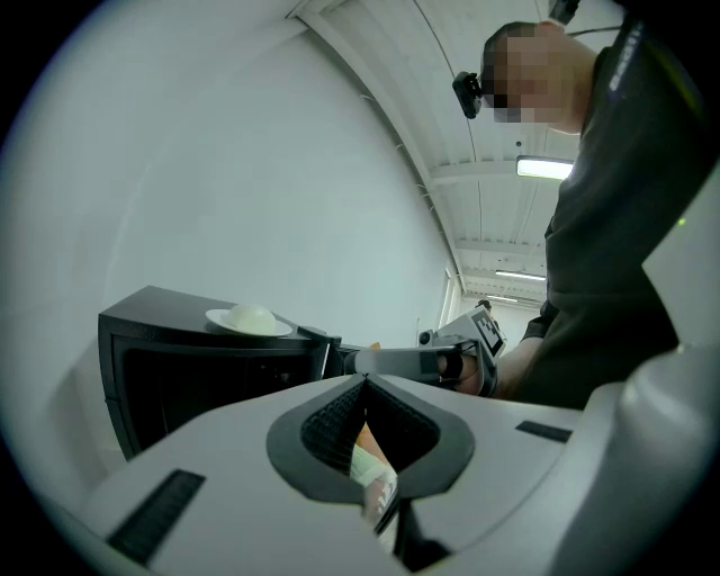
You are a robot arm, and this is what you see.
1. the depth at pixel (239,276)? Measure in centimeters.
Maybe 64.4 cm.
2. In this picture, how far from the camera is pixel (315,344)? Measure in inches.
Pixel (315,344) sits about 12.9 in away.
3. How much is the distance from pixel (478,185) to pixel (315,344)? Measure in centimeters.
About 239.9 cm.
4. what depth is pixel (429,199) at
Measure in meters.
It's about 2.118 m away.
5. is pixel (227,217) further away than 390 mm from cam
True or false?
True.
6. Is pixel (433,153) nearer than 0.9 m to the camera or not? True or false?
False.
